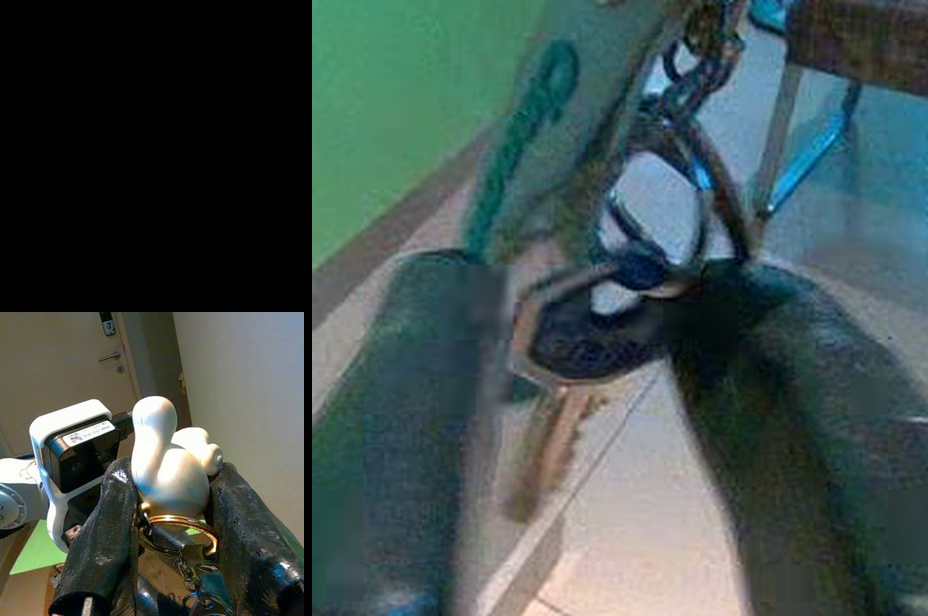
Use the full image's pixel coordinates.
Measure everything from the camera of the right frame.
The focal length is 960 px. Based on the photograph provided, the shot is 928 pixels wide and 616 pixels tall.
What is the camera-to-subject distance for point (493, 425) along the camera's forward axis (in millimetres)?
78

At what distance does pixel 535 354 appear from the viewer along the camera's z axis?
0.102 meters

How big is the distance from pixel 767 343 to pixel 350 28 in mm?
382

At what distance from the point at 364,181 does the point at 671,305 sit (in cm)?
40.4

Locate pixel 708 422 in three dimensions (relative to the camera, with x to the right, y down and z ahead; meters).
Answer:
(0.008, 0.011, 0.093)

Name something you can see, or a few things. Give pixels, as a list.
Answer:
- green strap (550, 113)

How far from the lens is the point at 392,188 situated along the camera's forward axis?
49.8 centimetres

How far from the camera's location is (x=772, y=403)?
0.081 metres

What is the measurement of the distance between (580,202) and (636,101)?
0.039ft

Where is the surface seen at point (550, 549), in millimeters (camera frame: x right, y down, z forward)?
(-74, 244, 990)

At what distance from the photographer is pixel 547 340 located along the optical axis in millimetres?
102

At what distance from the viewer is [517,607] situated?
0.966 m

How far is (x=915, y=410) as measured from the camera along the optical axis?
0.077 metres

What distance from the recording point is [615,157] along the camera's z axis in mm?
99
